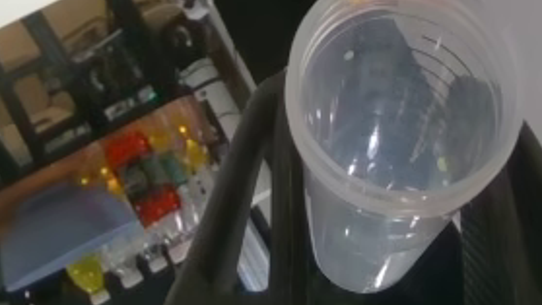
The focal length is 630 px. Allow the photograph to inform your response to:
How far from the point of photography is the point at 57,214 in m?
0.92

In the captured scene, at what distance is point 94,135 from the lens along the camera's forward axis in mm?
847

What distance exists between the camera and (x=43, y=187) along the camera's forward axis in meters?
0.91

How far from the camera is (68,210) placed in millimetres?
923

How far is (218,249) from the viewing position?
3.56 inches

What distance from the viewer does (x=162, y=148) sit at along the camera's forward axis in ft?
3.14

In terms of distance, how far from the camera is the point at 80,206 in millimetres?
925

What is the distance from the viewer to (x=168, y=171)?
1000 millimetres
